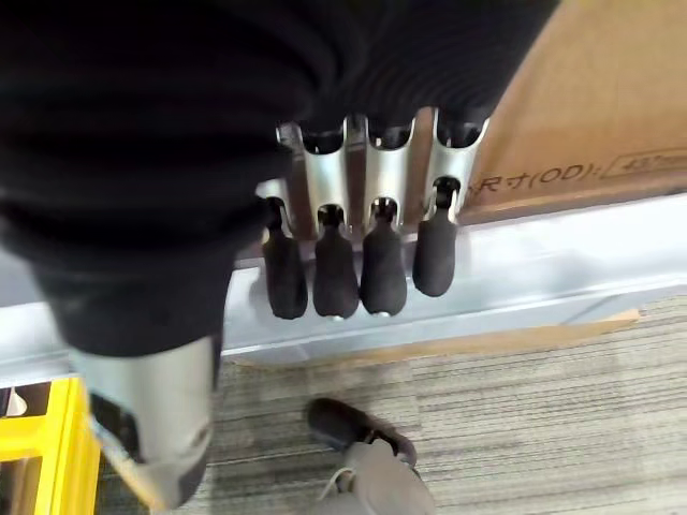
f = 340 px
(1) Of point (488, 53) and point (441, 234), is the latter farther from the camera?
Solution: Yep.
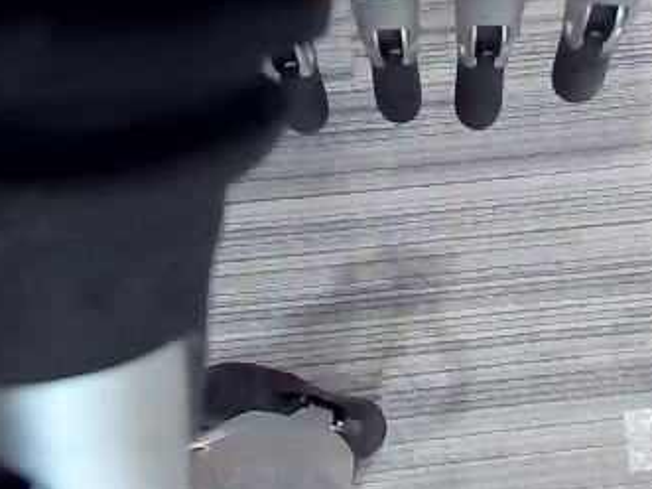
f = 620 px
(2) Of point (97, 296) and point (629, 440), is the latter farther from the camera?
Solution: Yep.
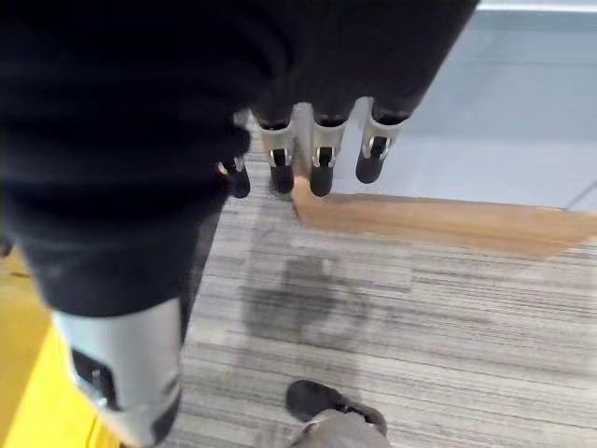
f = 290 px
(3) Of point (424, 74) and point (407, 239), is the latter farther from the camera?
Solution: Yep.
